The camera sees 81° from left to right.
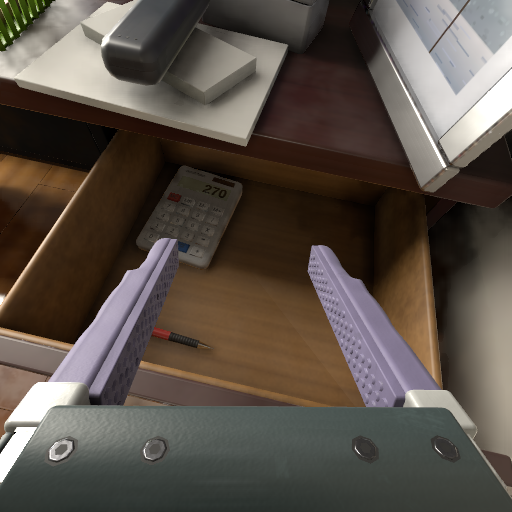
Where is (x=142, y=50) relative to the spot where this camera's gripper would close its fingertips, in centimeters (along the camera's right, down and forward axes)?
(-7.3, -14.4, 4.1)

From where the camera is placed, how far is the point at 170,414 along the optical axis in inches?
2.24

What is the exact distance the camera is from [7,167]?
44.86 inches

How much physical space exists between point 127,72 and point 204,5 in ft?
0.408

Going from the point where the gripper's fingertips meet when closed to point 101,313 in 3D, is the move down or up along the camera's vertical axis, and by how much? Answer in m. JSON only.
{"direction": "down", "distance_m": 0.019}

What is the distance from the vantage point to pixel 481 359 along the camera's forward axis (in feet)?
0.889

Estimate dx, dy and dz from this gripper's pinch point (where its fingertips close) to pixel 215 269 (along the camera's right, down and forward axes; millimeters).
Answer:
(-47, 18, 222)

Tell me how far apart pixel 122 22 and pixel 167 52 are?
3.7 cm

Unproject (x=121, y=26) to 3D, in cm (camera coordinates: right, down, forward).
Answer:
(-9.8, -16.7, 21.7)

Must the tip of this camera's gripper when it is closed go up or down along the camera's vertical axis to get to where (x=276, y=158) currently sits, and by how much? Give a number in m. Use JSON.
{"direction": "up", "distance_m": 0.087}

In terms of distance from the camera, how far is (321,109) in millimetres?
270

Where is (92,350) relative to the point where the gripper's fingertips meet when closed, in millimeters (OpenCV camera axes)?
(-39, 27, -85)

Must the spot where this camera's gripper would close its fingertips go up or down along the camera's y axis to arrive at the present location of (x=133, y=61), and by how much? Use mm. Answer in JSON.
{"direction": "up", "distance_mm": 138}

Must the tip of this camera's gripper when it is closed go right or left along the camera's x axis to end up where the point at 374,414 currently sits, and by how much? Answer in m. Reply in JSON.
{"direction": "right", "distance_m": 0.030}

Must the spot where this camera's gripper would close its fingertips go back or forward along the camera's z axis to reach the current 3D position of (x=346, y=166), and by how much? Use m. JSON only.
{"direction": "forward", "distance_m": 0.091}

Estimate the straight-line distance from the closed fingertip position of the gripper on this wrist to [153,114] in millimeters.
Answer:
151

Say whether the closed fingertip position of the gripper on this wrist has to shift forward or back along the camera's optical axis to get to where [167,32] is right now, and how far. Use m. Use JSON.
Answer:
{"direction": "forward", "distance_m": 0.058}

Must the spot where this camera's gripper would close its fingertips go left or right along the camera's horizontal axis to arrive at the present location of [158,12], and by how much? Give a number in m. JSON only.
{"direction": "left", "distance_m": 0.069}

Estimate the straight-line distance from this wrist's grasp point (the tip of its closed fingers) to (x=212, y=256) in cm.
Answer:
23.2

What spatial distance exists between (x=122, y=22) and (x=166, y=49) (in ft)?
0.117
